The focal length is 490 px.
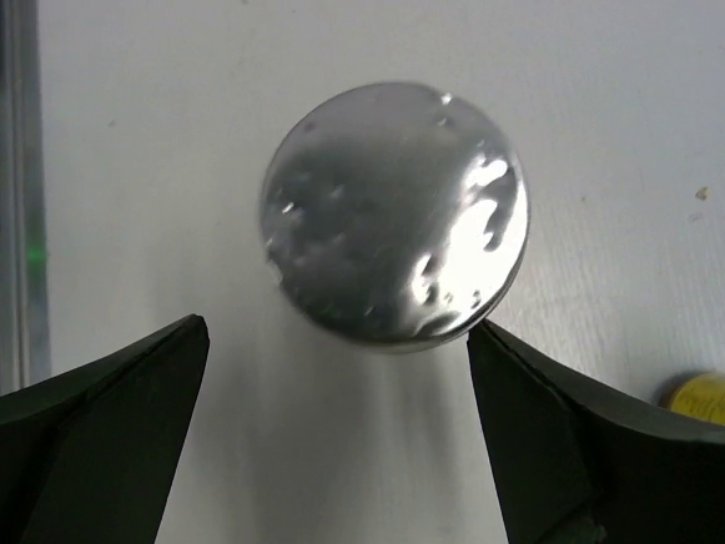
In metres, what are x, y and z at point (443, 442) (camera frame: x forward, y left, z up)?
(0.234, -0.039, -0.082)

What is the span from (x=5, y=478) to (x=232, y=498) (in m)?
0.20

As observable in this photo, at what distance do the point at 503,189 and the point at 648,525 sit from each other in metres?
0.06

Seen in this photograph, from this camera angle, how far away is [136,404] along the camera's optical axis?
10.3 cm

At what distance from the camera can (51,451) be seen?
74mm

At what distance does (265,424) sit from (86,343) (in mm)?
112

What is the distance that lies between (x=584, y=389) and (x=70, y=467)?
9.1 cm

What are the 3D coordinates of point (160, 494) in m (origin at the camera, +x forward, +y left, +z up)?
(0.116, 0.049, -0.054)

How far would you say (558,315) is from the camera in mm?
233

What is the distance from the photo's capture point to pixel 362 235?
10.1 cm

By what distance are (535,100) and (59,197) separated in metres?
0.27

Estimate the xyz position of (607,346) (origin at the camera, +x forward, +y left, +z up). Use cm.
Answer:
(22.9, -11.5, -3.5)

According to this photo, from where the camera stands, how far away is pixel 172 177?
0.893ft

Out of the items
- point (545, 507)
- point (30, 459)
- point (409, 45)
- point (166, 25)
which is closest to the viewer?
point (30, 459)

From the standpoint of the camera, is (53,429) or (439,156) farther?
(439,156)

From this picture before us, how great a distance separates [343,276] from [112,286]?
215 mm

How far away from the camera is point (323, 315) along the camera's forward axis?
102 mm

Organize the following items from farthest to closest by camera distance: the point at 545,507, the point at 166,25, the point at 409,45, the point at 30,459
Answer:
the point at 166,25 > the point at 409,45 > the point at 545,507 > the point at 30,459

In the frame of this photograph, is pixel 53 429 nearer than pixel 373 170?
Yes

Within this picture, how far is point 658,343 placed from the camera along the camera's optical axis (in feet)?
0.74

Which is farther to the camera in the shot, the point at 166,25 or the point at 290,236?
the point at 166,25

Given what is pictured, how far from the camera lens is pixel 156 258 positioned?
26.7 centimetres

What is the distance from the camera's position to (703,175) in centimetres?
23.2
